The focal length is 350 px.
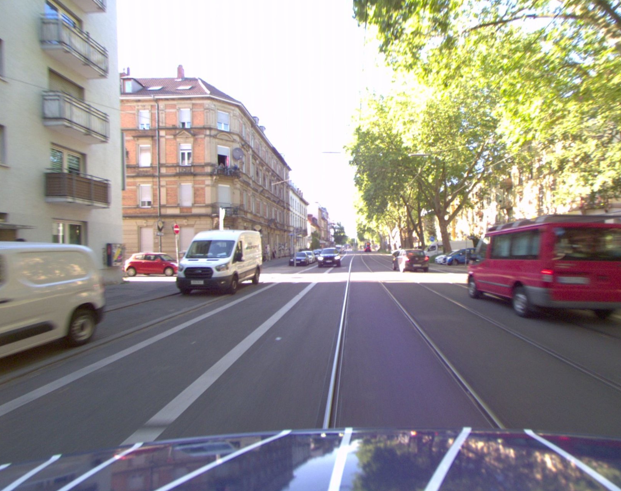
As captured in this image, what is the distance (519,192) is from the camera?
137ft

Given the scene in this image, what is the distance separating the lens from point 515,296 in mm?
7138

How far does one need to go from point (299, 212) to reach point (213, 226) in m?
39.4

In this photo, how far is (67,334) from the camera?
6261 mm

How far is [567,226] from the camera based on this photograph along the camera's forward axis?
6682mm

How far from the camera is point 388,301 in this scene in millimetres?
10600

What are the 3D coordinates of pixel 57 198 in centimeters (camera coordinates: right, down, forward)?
(-873, -163, 1343)

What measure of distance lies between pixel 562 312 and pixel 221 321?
7.34 metres

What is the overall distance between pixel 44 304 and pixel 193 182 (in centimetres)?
2827

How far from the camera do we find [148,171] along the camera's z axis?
33.3 meters

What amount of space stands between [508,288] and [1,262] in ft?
29.6

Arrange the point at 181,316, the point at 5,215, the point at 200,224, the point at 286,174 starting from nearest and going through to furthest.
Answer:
the point at 181,316 → the point at 5,215 → the point at 200,224 → the point at 286,174

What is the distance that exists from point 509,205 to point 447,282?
115 feet

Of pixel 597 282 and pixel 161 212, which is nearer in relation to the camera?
pixel 597 282

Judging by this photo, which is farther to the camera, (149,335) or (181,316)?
(181,316)

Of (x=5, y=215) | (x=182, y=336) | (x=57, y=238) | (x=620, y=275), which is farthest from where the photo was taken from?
(x=57, y=238)

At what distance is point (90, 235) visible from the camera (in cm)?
1565

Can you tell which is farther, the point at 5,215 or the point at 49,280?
the point at 5,215

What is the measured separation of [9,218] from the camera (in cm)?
1232

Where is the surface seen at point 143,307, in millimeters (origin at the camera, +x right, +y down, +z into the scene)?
(-5011, 1910, 11353)

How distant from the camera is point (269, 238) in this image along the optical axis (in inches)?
1795

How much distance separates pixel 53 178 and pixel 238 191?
20.8 meters

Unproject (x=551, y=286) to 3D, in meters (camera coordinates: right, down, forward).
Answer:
(4.35, 0.73, 5.81)
